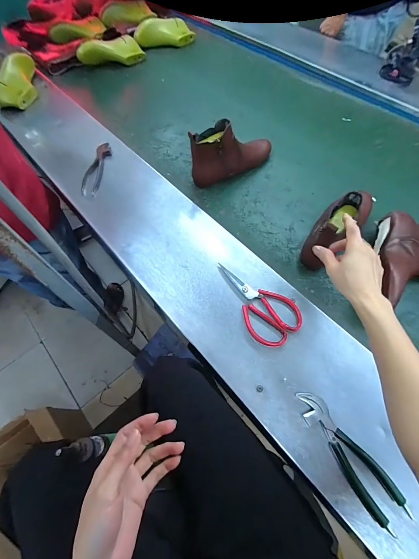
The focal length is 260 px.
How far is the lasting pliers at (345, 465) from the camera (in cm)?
39.0
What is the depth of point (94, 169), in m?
0.71
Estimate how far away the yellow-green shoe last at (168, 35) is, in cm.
109.2
